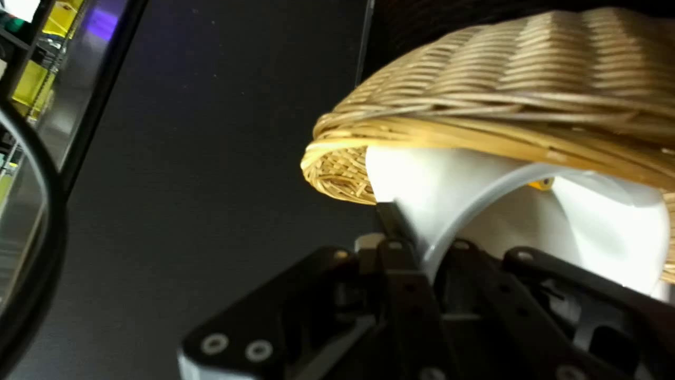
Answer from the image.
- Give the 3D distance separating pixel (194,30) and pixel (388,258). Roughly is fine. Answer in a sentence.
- A string stretched from pixel (194,30) to pixel (388,258) would measure 48 cm.
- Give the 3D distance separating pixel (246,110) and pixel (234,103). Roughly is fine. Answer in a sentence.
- A string stretched from pixel (246,110) to pixel (234,103) would measure 2 cm.
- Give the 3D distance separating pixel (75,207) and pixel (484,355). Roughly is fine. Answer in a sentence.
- A string stretched from pixel (75,207) to pixel (484,355) would measure 52 cm.
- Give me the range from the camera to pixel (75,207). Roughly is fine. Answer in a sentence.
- Measured from the camera, pixel (75,207) is 47 cm away.
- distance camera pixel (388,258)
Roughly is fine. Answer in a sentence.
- The depth of pixel (388,258) is 12 cm.
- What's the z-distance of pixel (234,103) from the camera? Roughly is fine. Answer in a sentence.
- Pixel (234,103) is at a depth of 50 cm.
